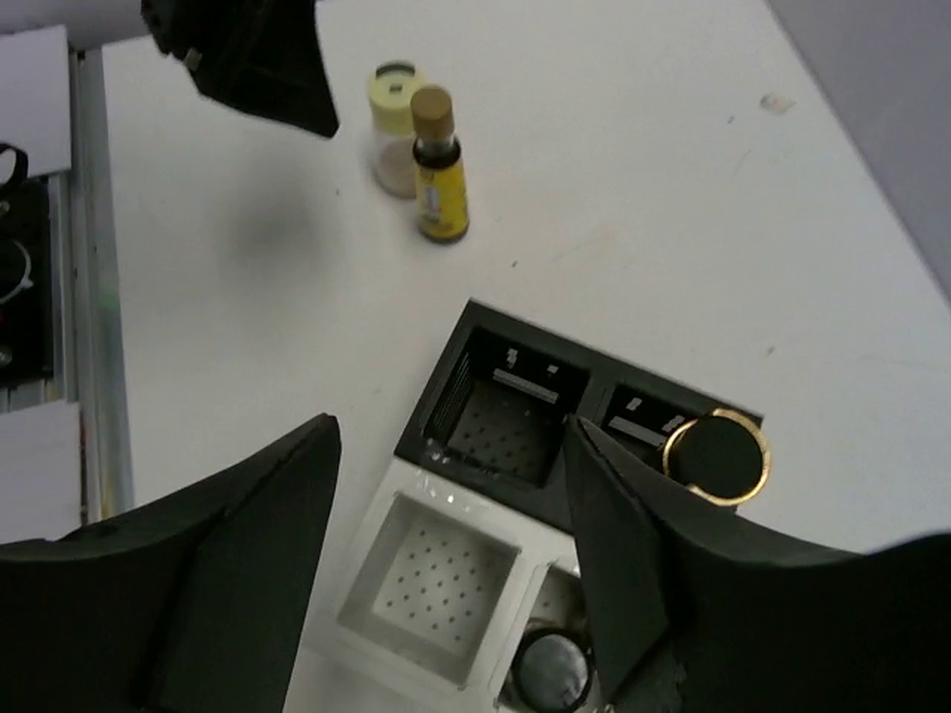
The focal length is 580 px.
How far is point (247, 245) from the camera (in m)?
0.527
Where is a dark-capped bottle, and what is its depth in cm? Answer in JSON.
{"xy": [716, 456], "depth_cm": 26.2}
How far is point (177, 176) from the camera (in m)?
0.554
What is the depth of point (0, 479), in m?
0.454
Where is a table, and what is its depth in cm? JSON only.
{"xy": [669, 178], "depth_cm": 54.5}
